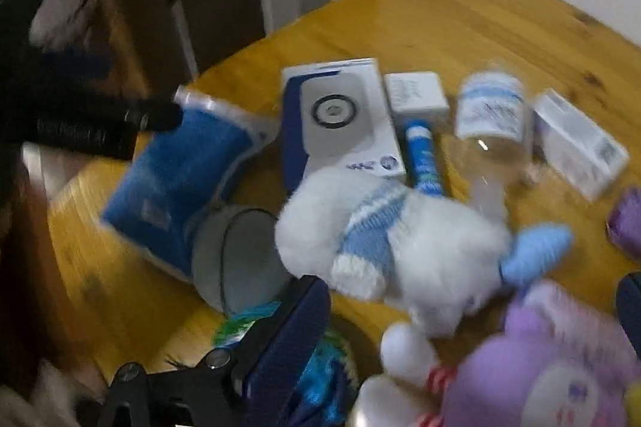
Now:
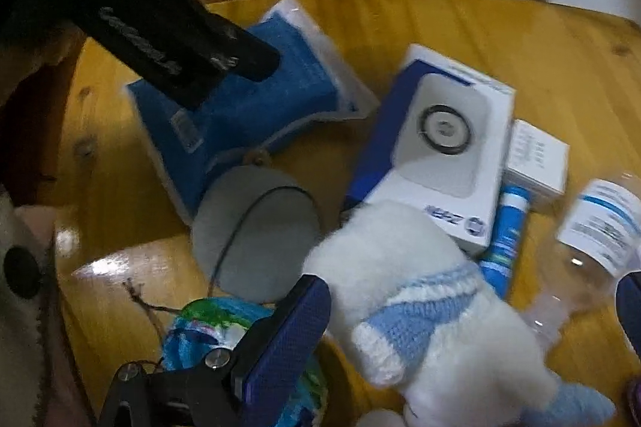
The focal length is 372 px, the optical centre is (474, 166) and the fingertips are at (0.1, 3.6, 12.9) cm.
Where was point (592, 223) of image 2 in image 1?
[475, 110]
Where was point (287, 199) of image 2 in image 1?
[248, 220]
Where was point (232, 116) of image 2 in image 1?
[182, 185]
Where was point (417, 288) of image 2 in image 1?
[359, 210]
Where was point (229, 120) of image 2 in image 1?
[182, 189]
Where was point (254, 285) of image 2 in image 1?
[254, 291]
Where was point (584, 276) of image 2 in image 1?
[496, 153]
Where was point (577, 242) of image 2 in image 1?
[472, 130]
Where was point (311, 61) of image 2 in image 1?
[216, 121]
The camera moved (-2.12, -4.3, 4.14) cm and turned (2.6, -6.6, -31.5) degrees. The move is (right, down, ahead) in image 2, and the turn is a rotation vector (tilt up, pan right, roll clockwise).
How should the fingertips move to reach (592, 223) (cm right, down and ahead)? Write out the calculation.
Match in image 1: (475, 110)
Lens distortion: small
Corrected for the turn = (475, 110) rotated by (-2.6, 6.6, 31.5) degrees = (541, 146)
Parallax in y = 146 - 223 = -77 px
Pixels from centre = 146 - 166 = -20 px
Depth = (focal length * move down - pixels from centre * move ahead) / parallax = (372 * (-4.3) - (-20) * 4.14) / (-77) = (-1599.6 - (-82.8)) / (-77) = -1516.8 / (-77) = 19.7 cm
Right of the camera: about 6.6 cm
Down from the camera: about 3.1 cm
Offset = (right, down, depth) - fingertips = (6.6, 3.1, 19.7) - (0.1, 3.6, 12.9) = (6.5, -0.5, 6.8) cm
Would the fingertips close on that exact spot? no
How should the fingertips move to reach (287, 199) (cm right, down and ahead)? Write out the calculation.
Match in image 1: (248, 220)
Lens distortion: too large to triangulate
Depth by eye: about 15.6 cm
Right of the camera: about -8.6 cm
Down from the camera: about 1.5 cm
Offset = (right, down, depth) - fingertips = (-8.6, 1.5, 15.6) - (0.1, 3.6, 12.9) = (-8.7, -2.1, 2.7) cm
Would the fingertips close on that exact spot? no
